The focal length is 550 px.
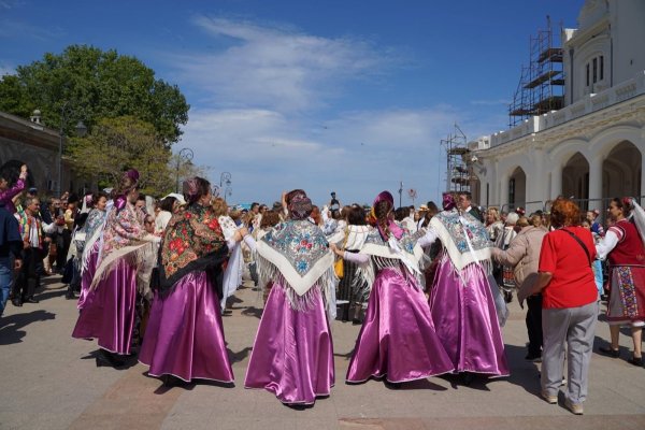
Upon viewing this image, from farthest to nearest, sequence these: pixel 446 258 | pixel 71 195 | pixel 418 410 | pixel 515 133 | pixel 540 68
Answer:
pixel 540 68 > pixel 515 133 > pixel 71 195 > pixel 446 258 > pixel 418 410

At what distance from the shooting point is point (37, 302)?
9.99 m

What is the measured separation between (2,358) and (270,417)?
3.60 meters

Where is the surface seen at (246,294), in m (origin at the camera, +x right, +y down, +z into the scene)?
(-1.67, 1.74, 12.03)

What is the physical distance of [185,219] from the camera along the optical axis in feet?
17.6

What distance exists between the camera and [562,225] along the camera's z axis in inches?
196

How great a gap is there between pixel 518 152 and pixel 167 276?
74.4ft

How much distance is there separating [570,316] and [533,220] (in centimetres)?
265

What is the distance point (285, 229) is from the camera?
5.25 m

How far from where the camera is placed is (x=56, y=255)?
1407 cm

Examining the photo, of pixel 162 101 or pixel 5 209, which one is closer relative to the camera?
pixel 5 209

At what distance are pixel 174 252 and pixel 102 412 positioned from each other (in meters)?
1.54

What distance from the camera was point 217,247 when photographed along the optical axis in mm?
5312

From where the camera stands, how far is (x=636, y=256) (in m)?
6.54

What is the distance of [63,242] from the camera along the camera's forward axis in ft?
45.1

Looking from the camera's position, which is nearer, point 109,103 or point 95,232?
point 95,232

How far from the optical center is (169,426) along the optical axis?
4305mm

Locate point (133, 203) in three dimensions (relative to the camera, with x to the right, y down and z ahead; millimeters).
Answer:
(-2157, -129, 6238)

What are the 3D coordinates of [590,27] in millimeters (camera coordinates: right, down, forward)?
(11837, -8279, 24078)

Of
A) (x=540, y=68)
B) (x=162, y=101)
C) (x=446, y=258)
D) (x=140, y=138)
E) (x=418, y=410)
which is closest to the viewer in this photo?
(x=418, y=410)

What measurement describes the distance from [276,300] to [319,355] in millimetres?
643

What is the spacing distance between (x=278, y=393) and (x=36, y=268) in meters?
7.48

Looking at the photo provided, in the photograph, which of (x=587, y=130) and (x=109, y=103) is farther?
(x=109, y=103)
